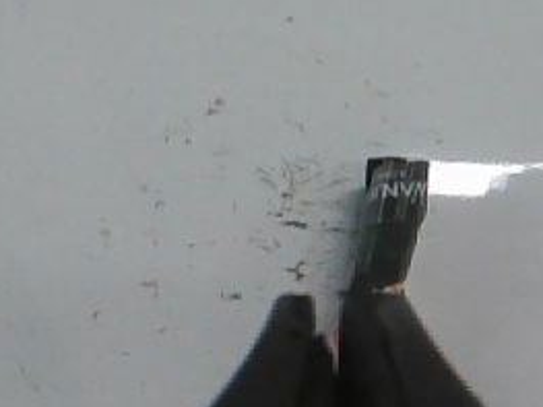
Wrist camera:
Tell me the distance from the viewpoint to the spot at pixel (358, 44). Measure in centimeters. 35.7 cm
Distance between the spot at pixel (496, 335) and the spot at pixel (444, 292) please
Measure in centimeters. 2.4 cm
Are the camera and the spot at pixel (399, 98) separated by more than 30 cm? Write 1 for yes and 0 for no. 1
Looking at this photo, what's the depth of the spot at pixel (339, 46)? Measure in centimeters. 35.7 cm
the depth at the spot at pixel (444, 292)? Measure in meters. 0.355 m
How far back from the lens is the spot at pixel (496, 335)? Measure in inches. 14.0 in
